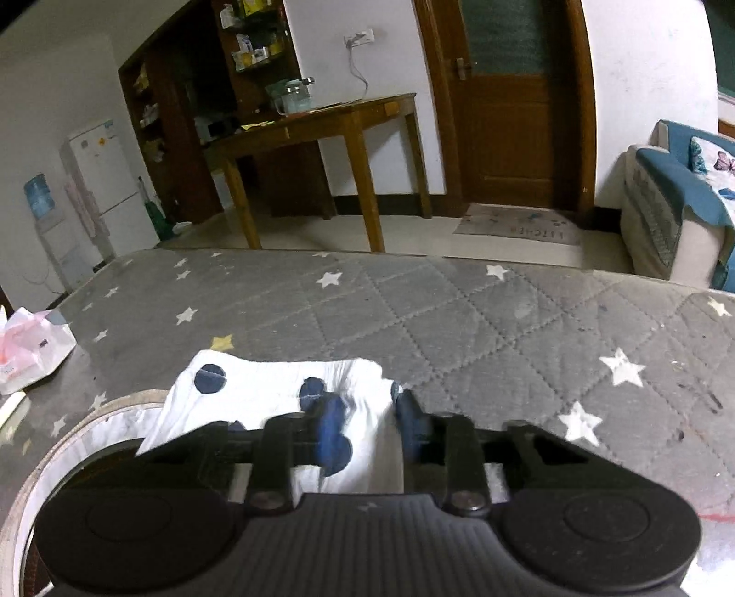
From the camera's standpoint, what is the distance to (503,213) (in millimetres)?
1877

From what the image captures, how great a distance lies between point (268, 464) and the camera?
0.067 meters

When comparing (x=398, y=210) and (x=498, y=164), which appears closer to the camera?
(x=498, y=164)

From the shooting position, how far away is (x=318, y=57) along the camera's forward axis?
5.373 ft

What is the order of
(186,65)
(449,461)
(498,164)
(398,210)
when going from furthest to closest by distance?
(186,65) > (398,210) > (498,164) > (449,461)

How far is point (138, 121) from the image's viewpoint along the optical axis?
2594 millimetres

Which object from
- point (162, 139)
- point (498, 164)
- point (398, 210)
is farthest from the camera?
point (162, 139)

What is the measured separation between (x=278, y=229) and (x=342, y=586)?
2.551 meters

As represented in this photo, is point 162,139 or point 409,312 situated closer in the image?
point 409,312

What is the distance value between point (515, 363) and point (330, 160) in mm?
2225

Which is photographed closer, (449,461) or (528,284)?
(449,461)

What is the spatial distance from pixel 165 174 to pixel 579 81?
12.104 ft

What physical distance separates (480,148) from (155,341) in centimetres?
204.7

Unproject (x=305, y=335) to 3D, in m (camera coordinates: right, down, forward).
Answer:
(-0.043, 0.012, 0.239)

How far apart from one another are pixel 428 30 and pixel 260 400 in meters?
1.967

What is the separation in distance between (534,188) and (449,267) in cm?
194.4

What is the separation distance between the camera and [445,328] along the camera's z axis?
0.216 meters

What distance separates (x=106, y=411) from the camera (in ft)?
0.696

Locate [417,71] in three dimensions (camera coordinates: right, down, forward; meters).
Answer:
(0.276, -1.341, 1.492)

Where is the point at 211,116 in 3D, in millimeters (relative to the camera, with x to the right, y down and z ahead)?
(-1637, -2128, 2880)

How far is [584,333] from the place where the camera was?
0.184 meters

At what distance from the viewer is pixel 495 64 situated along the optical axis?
1441mm

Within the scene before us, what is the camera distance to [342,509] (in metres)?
0.054
